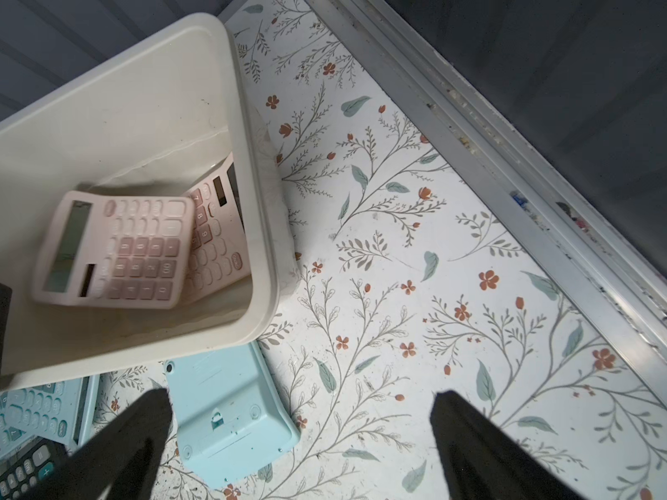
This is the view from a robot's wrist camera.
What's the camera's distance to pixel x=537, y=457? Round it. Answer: About 10 inches from the camera.
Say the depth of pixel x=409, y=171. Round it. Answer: 12 inches.
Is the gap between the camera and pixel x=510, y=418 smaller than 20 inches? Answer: Yes
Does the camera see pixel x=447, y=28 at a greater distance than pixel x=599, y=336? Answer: Yes
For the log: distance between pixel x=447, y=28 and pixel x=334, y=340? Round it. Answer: It's about 13 inches.
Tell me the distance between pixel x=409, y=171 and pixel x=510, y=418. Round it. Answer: It comes to 9 inches.
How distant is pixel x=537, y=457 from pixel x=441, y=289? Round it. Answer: Straight line: 6 inches.
